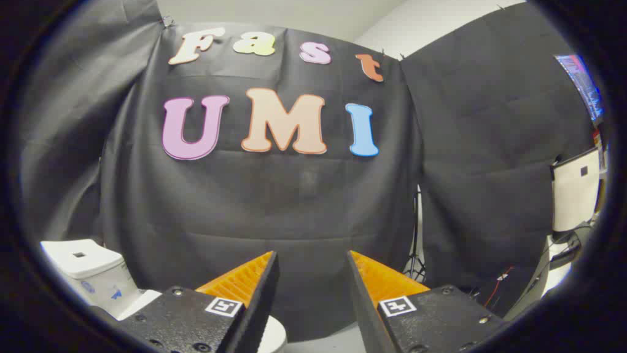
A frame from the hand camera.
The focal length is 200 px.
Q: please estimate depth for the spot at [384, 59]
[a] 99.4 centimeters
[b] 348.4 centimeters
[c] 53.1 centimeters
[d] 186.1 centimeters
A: [a] 99.4 centimeters
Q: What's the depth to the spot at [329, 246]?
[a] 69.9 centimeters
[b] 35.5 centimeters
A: [a] 69.9 centimeters
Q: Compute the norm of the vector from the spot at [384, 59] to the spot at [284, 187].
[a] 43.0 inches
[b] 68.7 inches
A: [a] 43.0 inches
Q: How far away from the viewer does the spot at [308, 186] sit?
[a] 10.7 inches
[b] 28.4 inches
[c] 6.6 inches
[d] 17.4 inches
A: [b] 28.4 inches
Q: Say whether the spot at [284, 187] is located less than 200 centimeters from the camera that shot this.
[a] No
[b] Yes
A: [b] Yes
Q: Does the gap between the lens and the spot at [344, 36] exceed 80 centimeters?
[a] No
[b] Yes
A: [b] Yes
